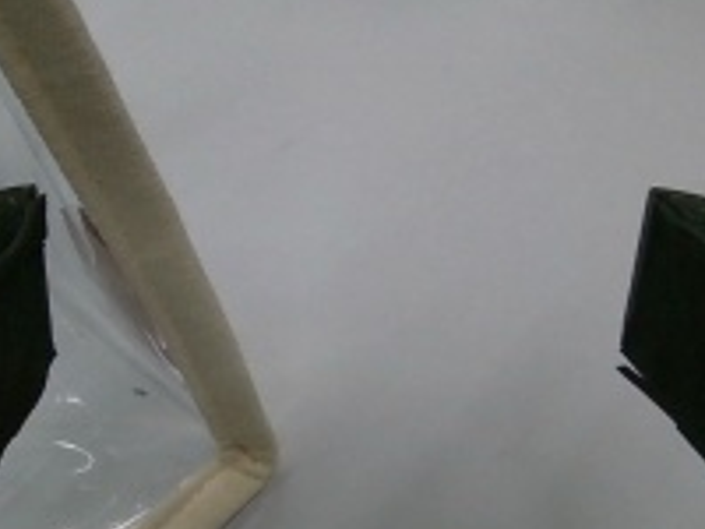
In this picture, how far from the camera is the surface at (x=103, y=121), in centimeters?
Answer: Along the camera's viewing axis, the surface at (x=103, y=121) is 8.9 centimeters out.
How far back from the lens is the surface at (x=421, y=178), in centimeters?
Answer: The camera sees the surface at (x=421, y=178) at a depth of 20.3 centimeters.
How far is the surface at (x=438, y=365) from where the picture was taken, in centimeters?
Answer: The surface at (x=438, y=365) has a depth from the camera of 16.4 centimeters.
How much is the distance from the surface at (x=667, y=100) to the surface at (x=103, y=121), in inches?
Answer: distance from the surface at (x=667, y=100) to the surface at (x=103, y=121) is roughly 7.0 inches
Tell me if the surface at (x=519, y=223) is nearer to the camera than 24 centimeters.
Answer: Yes
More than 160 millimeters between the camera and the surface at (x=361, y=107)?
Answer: Yes
